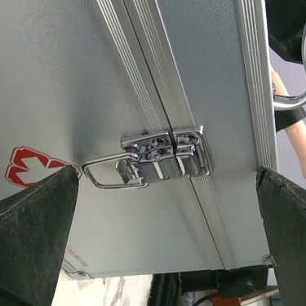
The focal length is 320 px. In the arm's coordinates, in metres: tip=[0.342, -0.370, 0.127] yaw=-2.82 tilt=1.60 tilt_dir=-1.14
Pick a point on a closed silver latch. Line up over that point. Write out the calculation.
Closed silver latch: pixel (160, 157)
Going straight down, the gripper lands at: (164, 175)
Gap right in the image ~ -0.014 m
Gap up in the image ~ -0.002 m
Image right, in the arm's axes = (cos(yaw), sin(yaw)) = (cos(-2.82), sin(-2.82)) = (-0.949, -0.316)
Image up, in the arm's axes = (-sin(yaw), cos(yaw)) = (0.316, -0.949)
Move = gap right * image right + gap up * image up = -0.014 * (-0.949, -0.316) + (-0.002) * (0.316, -0.949) = (0.013, 0.006) m
New position = tip + move = (0.342, -0.370) + (0.013, 0.006) = (0.355, -0.364) m
Distance to move = sqrt(0.013**2 + 0.006**2) = 0.014 m
Lined up to begin with (within 0.02 m)? 0.014 < 0.02, so yes
